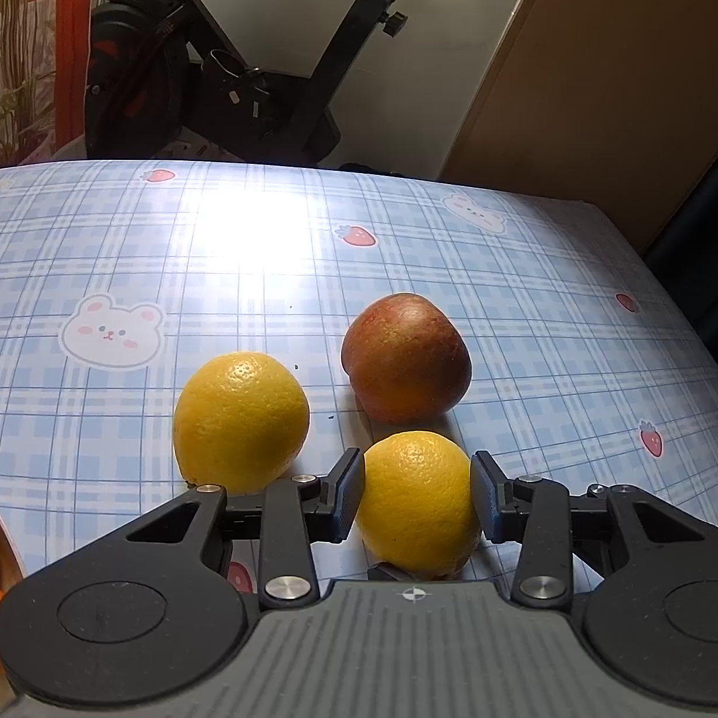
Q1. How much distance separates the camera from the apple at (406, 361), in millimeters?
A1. That's 190 mm.

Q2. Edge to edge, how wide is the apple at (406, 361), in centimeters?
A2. 5.5 cm, roughly.

